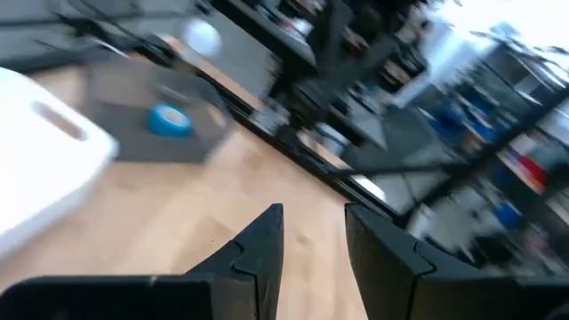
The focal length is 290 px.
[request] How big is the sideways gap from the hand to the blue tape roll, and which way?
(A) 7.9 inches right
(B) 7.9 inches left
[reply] (B) 7.9 inches left
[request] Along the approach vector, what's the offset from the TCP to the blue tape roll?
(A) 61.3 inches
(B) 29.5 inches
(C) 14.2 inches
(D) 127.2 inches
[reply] (C) 14.2 inches
